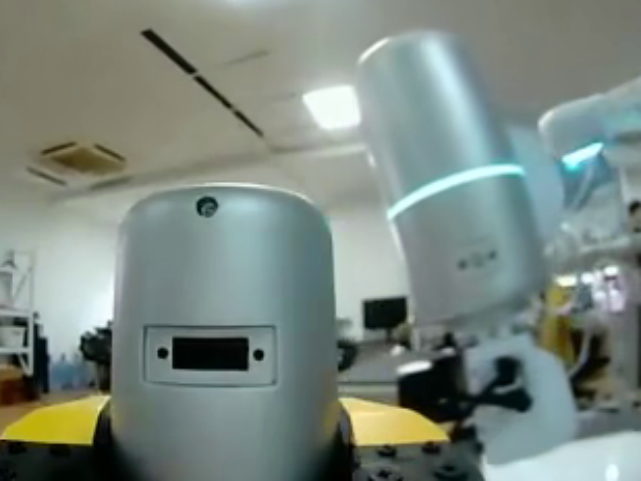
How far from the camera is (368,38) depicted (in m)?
2.595

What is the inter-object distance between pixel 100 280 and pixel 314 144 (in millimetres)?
3283

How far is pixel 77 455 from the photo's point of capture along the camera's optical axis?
0.071 m

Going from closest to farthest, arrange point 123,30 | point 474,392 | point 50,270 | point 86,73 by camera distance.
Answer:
point 474,392
point 123,30
point 86,73
point 50,270

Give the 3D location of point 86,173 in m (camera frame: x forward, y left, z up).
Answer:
(4.242, 2.521, 0.725)

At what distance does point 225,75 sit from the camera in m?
2.880

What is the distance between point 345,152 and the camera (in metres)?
4.197

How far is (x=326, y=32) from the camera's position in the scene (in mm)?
2510

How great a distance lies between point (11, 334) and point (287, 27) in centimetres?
413.1

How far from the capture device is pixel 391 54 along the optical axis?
0.273 meters

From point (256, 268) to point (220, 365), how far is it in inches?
0.79

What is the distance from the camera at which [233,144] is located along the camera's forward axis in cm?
402.1

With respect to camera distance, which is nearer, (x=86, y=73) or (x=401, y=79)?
(x=401, y=79)

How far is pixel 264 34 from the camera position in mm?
2475

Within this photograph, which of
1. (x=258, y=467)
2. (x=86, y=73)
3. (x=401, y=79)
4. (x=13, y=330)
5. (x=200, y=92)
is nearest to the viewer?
(x=258, y=467)

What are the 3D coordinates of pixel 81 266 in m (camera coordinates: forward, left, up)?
(4.923, 2.958, -0.361)

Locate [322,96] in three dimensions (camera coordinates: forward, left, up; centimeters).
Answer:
(321.6, -3.9, 108.5)

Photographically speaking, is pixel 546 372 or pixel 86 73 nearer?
pixel 546 372

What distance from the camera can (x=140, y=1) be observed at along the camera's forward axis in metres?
2.004

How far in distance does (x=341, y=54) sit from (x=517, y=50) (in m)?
1.287

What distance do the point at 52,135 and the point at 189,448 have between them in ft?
13.505

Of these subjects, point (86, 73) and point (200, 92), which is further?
point (200, 92)

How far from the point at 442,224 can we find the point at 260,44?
265.5cm
